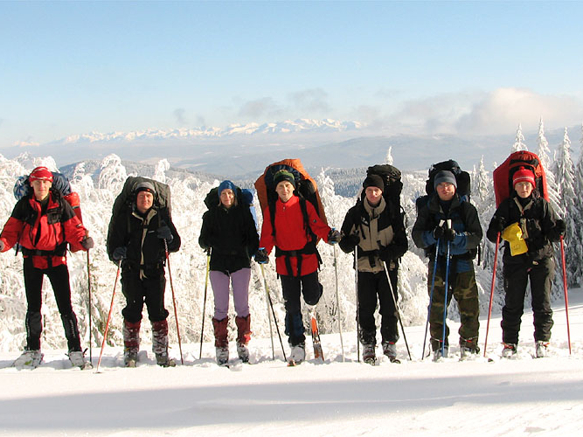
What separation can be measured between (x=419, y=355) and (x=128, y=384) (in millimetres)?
3819

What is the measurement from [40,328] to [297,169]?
3.89 meters

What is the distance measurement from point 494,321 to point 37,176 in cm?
958

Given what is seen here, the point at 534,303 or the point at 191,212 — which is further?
the point at 191,212

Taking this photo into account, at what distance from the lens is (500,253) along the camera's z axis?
25876 millimetres

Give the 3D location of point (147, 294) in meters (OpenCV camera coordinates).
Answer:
(-1.80, 0.96, 5.86)

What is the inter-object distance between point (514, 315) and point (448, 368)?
1569 millimetres

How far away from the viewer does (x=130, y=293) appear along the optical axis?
580 centimetres

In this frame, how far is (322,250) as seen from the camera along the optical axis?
21207 mm

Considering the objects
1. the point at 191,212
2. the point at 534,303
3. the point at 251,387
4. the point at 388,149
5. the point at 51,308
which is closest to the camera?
the point at 251,387

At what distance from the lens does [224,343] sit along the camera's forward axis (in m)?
5.99

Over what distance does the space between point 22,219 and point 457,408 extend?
5311 millimetres

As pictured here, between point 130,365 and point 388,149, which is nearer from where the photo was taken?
point 130,365

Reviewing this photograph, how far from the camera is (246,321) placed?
20.0ft

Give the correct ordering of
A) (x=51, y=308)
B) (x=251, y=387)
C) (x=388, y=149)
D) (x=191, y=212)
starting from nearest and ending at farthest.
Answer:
(x=251, y=387) < (x=51, y=308) < (x=191, y=212) < (x=388, y=149)

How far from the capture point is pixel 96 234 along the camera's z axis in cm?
1647

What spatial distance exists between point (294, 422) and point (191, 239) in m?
16.1

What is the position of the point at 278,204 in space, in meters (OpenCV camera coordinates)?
(-0.17, -0.17, 5.94)

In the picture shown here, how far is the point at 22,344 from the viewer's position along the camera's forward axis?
1436 cm

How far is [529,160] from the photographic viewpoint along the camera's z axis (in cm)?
590

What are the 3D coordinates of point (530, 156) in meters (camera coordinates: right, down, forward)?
(3.00, -0.79, 5.91)

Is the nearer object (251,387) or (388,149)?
(251,387)

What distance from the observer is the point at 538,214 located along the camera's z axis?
5.67 m
